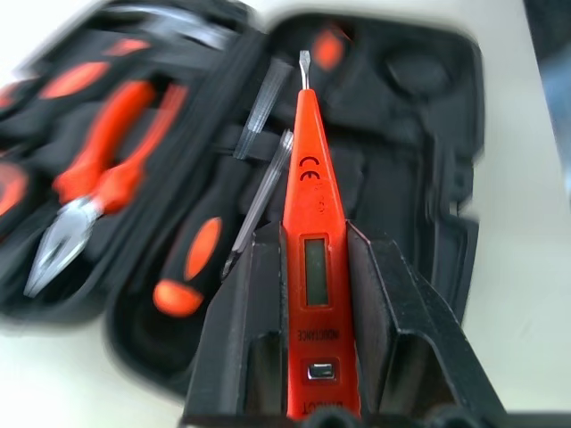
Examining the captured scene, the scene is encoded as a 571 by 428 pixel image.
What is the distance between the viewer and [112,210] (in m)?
0.18

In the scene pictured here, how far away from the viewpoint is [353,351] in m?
0.08

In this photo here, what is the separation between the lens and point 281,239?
8.4 centimetres

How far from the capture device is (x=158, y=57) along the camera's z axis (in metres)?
0.23

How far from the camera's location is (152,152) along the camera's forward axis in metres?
0.19

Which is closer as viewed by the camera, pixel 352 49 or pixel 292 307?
pixel 292 307

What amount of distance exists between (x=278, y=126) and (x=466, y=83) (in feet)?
0.34

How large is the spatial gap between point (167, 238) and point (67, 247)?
51mm

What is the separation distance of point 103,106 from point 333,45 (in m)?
0.14

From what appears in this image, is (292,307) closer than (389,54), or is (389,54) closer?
(292,307)

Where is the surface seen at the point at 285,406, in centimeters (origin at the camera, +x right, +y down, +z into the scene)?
(0.0, 3.4, 6.2)

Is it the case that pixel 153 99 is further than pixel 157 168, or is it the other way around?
pixel 153 99

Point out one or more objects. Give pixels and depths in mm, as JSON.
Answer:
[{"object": "small slim orange screwdriver", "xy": [313, 241], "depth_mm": 89}]

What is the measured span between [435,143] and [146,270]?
149mm

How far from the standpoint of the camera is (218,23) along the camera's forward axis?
0.24 meters

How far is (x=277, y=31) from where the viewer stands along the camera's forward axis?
239 millimetres

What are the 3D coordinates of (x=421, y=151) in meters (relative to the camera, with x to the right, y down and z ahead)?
(0.069, -0.033, 0.179)

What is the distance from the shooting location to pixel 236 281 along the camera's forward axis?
72 millimetres
